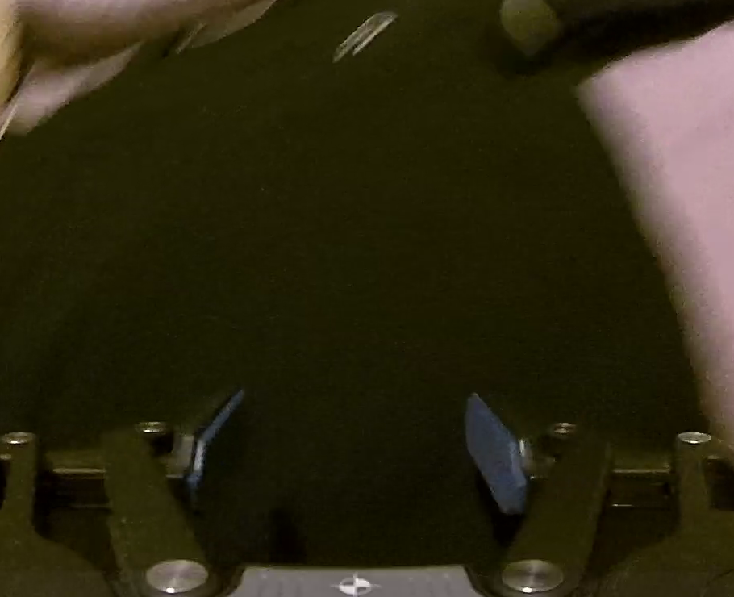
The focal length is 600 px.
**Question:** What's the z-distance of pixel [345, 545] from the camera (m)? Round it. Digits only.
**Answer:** 0.17

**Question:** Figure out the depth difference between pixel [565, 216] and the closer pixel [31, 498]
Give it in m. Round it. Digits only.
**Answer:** 0.15

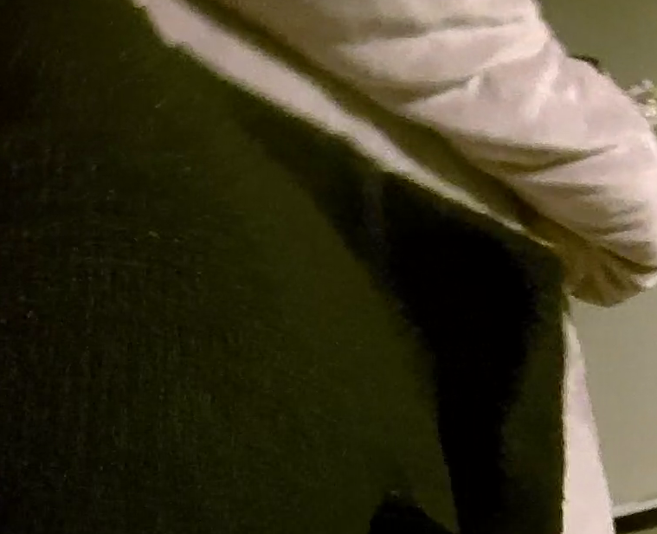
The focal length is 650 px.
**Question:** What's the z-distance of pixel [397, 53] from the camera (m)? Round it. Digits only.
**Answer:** 0.37

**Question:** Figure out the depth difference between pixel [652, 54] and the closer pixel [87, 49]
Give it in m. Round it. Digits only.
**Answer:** 2.11

